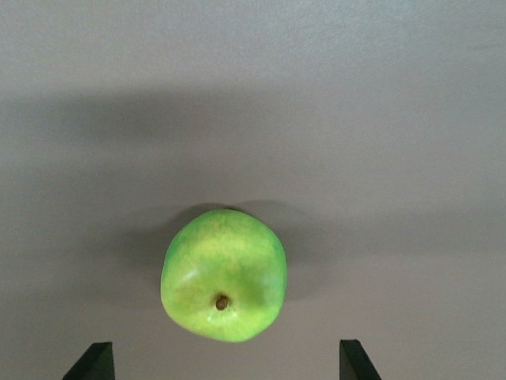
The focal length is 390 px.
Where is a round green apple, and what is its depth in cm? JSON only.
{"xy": [223, 275], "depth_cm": 21.2}
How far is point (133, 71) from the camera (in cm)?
23.4
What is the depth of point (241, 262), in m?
0.212
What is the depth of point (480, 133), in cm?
25.0
